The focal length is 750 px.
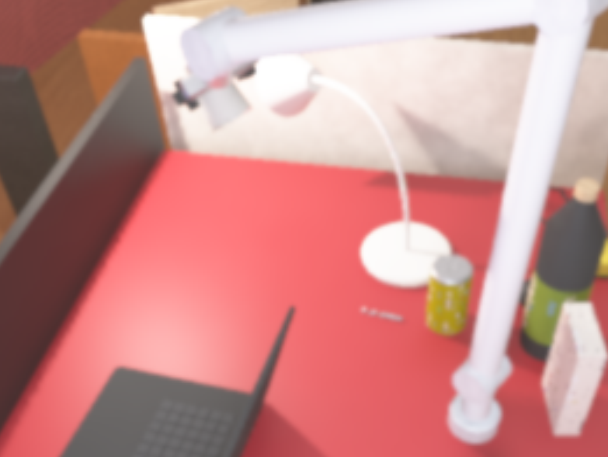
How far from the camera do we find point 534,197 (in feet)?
2.453

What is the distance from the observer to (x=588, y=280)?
3.341ft

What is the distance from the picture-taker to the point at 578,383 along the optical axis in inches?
37.30

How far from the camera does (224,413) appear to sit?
1080 mm

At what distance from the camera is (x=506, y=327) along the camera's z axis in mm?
886

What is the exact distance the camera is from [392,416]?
3.515 feet

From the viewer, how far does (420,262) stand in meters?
1.292

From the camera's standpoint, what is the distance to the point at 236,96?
1.059m

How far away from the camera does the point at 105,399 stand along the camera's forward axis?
111.5 cm
